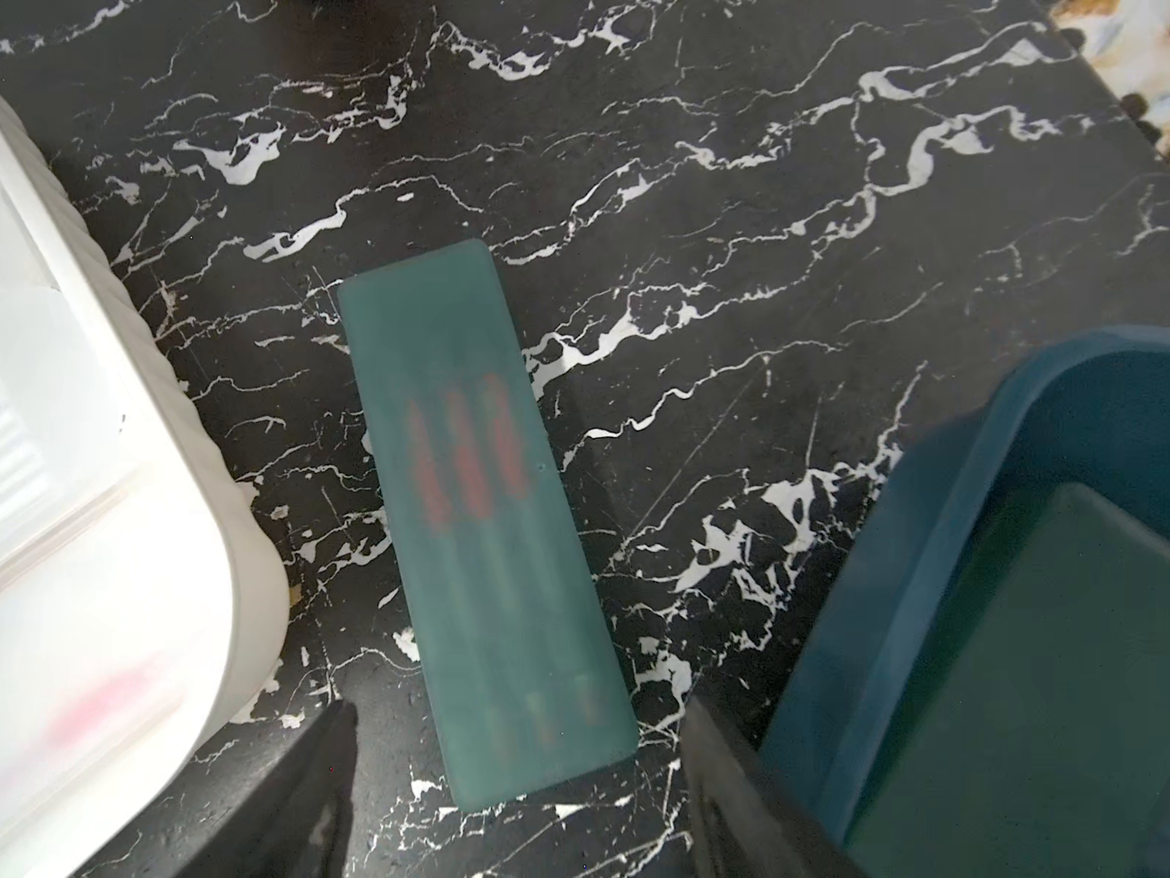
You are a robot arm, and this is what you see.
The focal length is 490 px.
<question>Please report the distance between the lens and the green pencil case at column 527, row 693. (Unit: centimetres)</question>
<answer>around 16.9 centimetres</answer>
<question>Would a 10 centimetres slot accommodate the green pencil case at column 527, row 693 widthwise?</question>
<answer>yep</answer>
